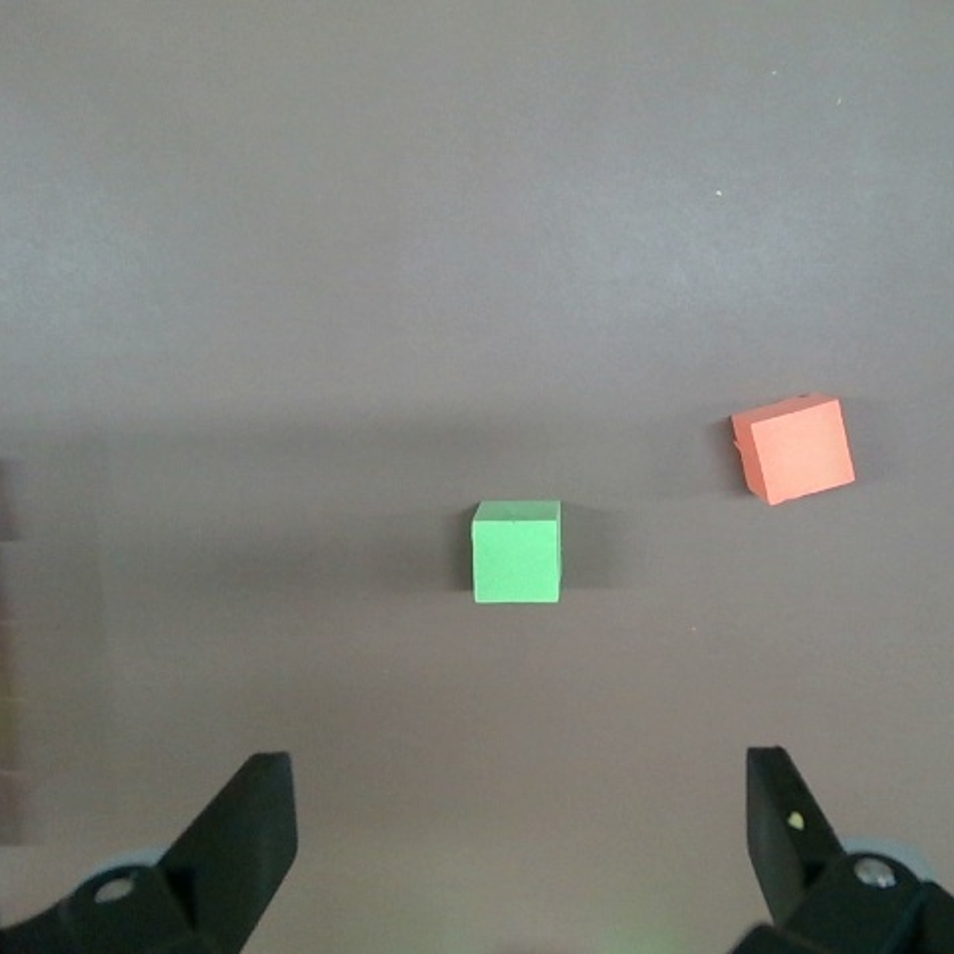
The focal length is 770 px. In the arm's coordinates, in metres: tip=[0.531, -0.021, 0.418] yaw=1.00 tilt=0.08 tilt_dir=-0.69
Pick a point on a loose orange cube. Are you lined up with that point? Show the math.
Loose orange cube: pixel (794, 452)
Spot straight below the gripper: (558, 452)
Gap right in the image ≈ 0.160 m
Gap up in the image ≈ 0.009 m
Image right, in the arm's axes = (cos(yaw), sin(yaw)) = (cos(1.00), sin(1.00)) = (0.540, 0.841)
Image up, in the arm's axes = (-sin(yaw), cos(yaw)) = (-0.841, 0.540)
Move = gap right × image right + gap up × image up = 0.160 × (0.540, 0.841) + 0.009 × (-0.841, 0.540) = (0.079, 0.139) m
Goal = tip + move = (0.531, -0.021) + (0.079, 0.139) = (0.610, 0.118) m
Distance to move = √(0.079² + 0.139²) = 0.160 m
Lined up (within 0.02 m)? 0.160 ≥ 0.02, so no
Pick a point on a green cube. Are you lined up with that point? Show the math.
Green cube: pixel (517, 549)
Spot straight below the gripper: (558, 452)
Gap right in the image ≈ -0.028 m
Gap up in the image ≈ -0.058 m
Image right, in the arm's axes = (cos(yaw), sin(yaw)) = (cos(1.00), sin(1.00)) = (0.540, 0.841)
Image up, in the arm's axes = (-sin(yaw), cos(yaw)) = (-0.841, 0.540)
Move = gap right × image right + gap up × image up = -0.028 × (0.540, 0.841) + (-0.058) × (-0.841, 0.540) = (0.034, -0.055) m
Goal = tip + move = (0.531, -0.021) + (0.034, -0.055) = (0.565, -0.076) m
Distance to move = √(0.034² + (-0.055)²) = 0.065 m
Lined up (within 0.02 m)? 0.065 ≥ 0.02, so no
